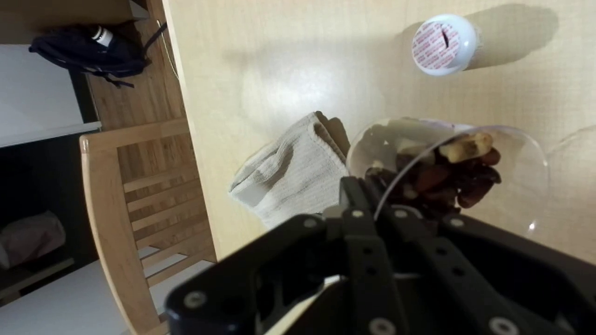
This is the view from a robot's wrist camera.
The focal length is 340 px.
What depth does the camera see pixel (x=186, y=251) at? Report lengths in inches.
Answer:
34.3 inches
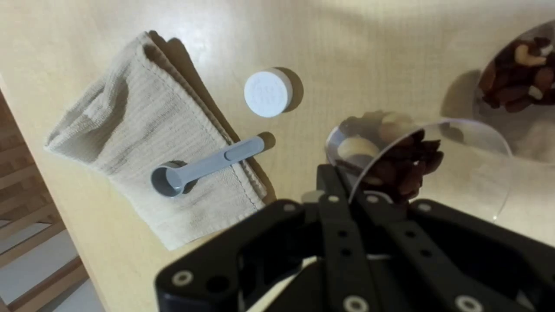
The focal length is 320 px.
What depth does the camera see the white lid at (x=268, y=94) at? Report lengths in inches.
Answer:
11.6 inches
